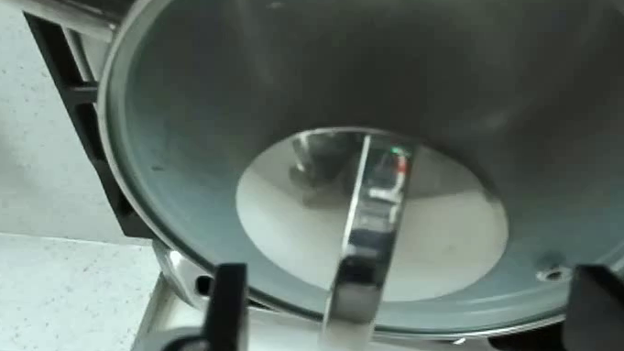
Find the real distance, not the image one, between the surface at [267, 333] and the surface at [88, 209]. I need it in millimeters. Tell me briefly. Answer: Estimated: 161 mm.
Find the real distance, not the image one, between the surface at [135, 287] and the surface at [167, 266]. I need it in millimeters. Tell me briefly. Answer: Estimated: 49 mm.
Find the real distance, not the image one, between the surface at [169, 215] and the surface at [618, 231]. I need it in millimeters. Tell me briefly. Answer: Estimated: 146 mm.
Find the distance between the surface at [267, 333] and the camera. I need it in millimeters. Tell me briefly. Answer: Around 476 mm.
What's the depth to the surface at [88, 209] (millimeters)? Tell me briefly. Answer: Estimated at 490 mm.
